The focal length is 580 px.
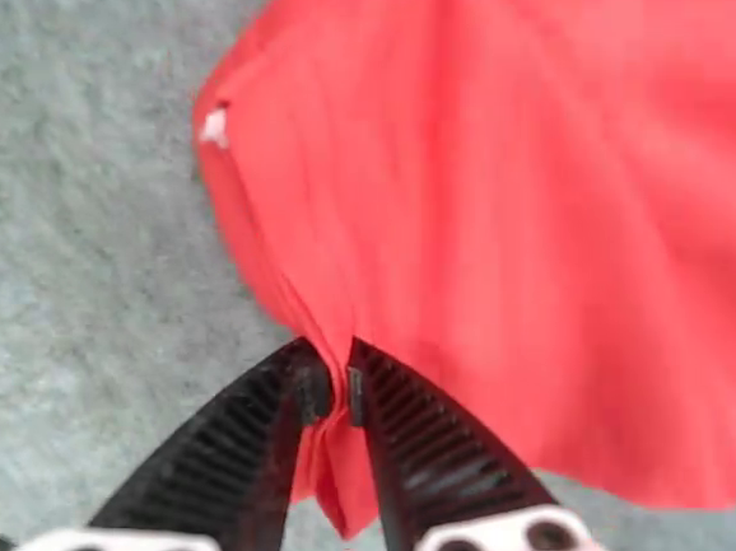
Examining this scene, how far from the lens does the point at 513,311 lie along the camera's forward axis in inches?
5.12

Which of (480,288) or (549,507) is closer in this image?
(549,507)

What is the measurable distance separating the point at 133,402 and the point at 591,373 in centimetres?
11.2

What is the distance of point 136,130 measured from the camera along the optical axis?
0.11 m

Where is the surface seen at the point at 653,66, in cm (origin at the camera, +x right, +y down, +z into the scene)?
(5.3, -3.9, 10.8)

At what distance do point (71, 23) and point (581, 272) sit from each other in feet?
0.37

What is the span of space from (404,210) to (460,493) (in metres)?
0.06

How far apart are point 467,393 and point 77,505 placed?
0.375 ft

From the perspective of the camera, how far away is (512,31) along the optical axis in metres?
0.10

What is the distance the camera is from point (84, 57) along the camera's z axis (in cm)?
10.8

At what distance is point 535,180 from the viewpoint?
118mm

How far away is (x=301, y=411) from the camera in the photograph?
0.383 ft

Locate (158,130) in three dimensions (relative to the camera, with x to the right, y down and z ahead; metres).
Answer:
(-0.041, -0.028, 0.114)

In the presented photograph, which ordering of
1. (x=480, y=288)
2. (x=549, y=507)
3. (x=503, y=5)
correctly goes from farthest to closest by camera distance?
(x=480, y=288), (x=503, y=5), (x=549, y=507)

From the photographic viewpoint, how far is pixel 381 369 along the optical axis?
0.12 metres

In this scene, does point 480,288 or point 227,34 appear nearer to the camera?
point 227,34

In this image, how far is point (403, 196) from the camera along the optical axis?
12.0cm

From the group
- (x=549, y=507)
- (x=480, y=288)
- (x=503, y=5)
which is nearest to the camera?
(x=549, y=507)

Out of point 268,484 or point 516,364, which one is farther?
point 516,364

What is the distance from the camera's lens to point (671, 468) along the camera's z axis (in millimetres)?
141

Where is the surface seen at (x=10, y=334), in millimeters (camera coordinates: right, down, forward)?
(-84, 14, 137)

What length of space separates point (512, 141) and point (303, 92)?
0.04 meters

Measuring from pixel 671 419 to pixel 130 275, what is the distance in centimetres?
12.9
